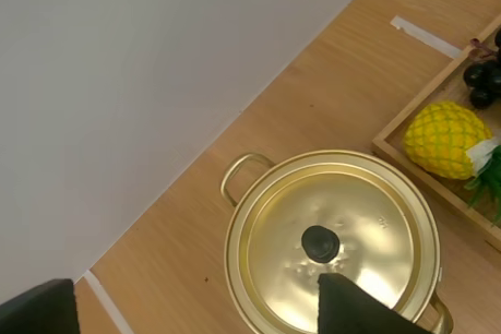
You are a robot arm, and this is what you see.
If the lid @ (330, 211) were shoved to the left across the picture, would it head toward the middle or the edge?
The middle.
Which side of the frame should the arm head for if it wants to avoid the lid @ (330, 211): right or left?
Left.
